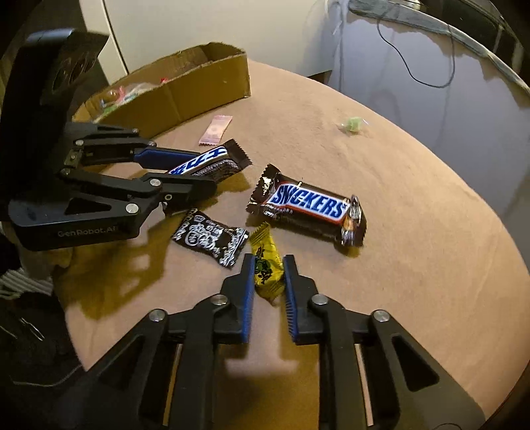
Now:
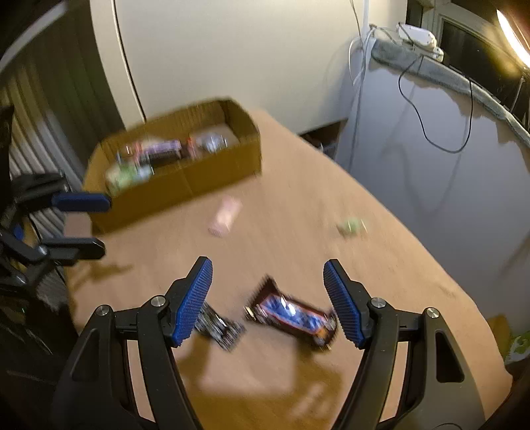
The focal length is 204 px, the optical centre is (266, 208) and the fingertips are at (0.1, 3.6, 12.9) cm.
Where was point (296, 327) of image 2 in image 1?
[315, 214]
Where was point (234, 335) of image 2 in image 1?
[237, 245]
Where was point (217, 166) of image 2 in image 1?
[204, 83]
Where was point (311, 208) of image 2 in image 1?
[308, 114]
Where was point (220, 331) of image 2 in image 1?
[217, 240]
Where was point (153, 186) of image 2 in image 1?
[138, 106]
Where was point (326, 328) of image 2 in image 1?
[350, 216]
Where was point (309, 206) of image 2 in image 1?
[305, 112]
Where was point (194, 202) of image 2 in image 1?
[182, 125]
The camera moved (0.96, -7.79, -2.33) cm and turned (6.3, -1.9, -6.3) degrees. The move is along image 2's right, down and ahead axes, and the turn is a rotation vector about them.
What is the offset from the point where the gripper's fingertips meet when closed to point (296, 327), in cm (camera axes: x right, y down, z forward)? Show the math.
Same point in image 1: (315, 214)
Lens distortion: too large to triangulate
Estimated depth ≈ 14.9 cm
Right of the camera ≈ 2.5 cm
Down from the camera ≈ 10.0 cm
Offset = (right, down, depth) − fingertips = (2.5, 10.0, 14.9) − (0.1, 3.6, 12.9) = (2.4, 6.4, 2.0) cm
Between the fingers? no
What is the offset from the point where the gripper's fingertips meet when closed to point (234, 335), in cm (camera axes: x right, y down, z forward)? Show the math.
Same point in image 1: (237, 245)
Lens distortion: too large to triangulate
Estimated depth ≈ 15.6 cm
Right of the camera ≈ -2.9 cm
Down from the camera ≈ 11.5 cm
Offset = (right, down, depth) − fingertips = (-2.9, 11.5, 15.6) − (0.1, 3.6, 12.9) = (-3.0, 7.9, 2.7) cm
Between the fingers? no
